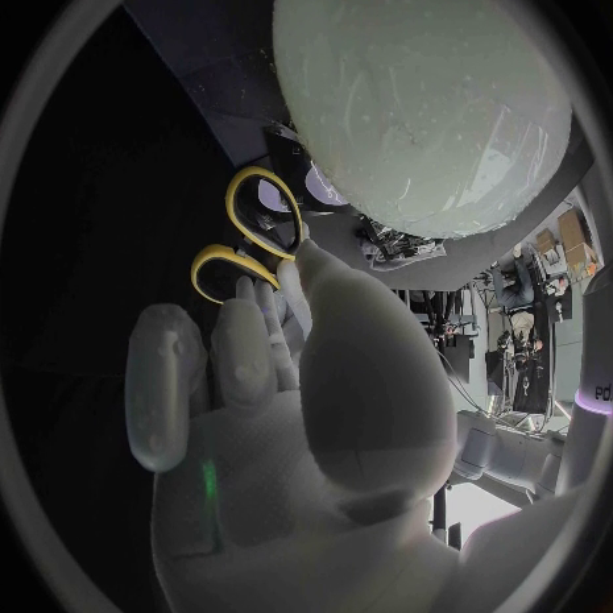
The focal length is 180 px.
- Using depth, how far is point 396,248 from point 423,278? Use a full sentence.
- The Euclidean distance from point 396,248 to point 423,278 measures 22.8 cm.
- Need depth of point 156,261 from the camera. Use a full sentence.
- The camera's distance to point 156,261 comes out to 35.3 cm.
- What's the camera's distance to point 405,239? Use a full sentence.
- In this image, the depth of point 405,239 is roughly 32.5 cm.
